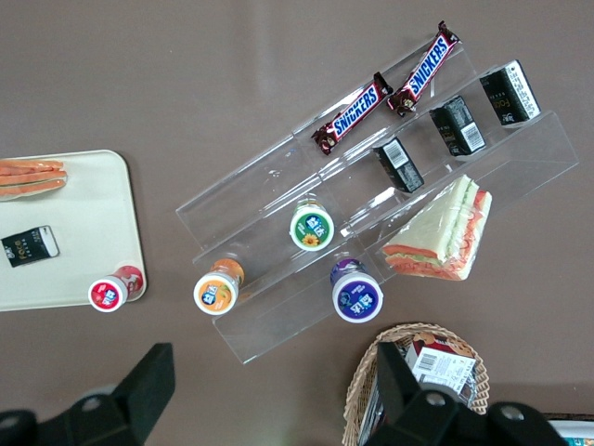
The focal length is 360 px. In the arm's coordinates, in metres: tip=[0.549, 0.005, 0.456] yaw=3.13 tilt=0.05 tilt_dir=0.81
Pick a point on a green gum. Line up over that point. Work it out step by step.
Green gum: pixel (312, 228)
Going straight down, the gripper lands at: (301, 227)
Error right in the image ≈ 0.013 m
Error up in the image ≈ -0.001 m
Image right, in the arm's axes = (cos(yaw), sin(yaw)) = (cos(3.13), sin(3.13)) = (-1.000, 0.012)
Image up, in the arm's axes = (-sin(yaw), cos(yaw)) = (-0.012, -1.000)
Move = error right * image right + error up * image up = 0.013 * (-1.000, 0.012) + (-0.001) * (-0.012, -1.000) = (-0.013, 0.001) m
Target = tip + move = (0.549, 0.005) + (-0.013, 0.001) = (0.536, 0.006) m
Distance to move = sqrt((-0.013)^2 + 0.001^2) = 0.013 m
Lined up to begin with (within 0.02 m)? 0.013 < 0.02, so yes
